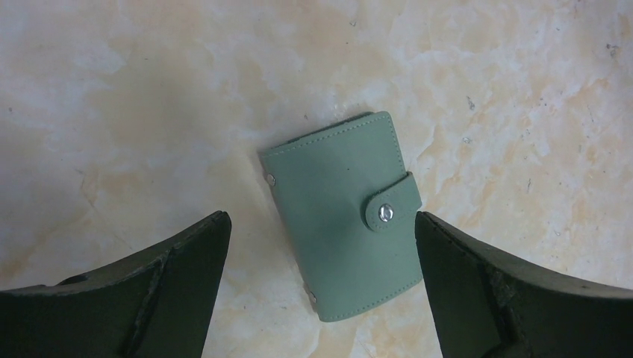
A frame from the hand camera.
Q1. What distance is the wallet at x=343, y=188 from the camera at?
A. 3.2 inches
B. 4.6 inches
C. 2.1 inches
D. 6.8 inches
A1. D. 6.8 inches

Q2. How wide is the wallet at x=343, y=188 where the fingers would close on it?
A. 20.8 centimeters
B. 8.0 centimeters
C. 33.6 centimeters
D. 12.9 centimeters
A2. B. 8.0 centimeters

